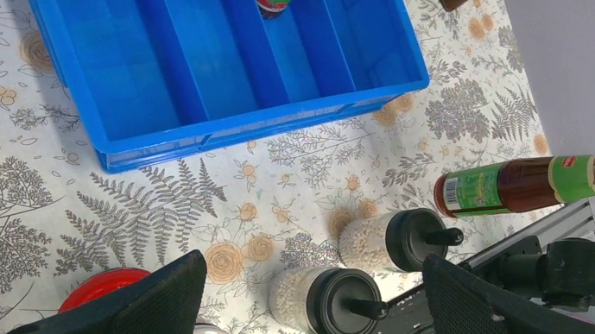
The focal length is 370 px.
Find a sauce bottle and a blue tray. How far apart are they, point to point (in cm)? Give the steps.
Sauce bottle: at (518, 185), depth ≈ 34.2 cm
Blue tray: at (187, 99), depth ≈ 33.6 cm
Gap across the image ≈ 31.4 cm
Depth gap = 34.2 - 33.6 = 0.6 cm
Total distance = √(gap across the image² + depth gap²) = √(31.4² + 0.6²) = 31.4 cm
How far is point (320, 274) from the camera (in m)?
0.317
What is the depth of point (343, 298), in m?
0.301
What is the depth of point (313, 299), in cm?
30.1
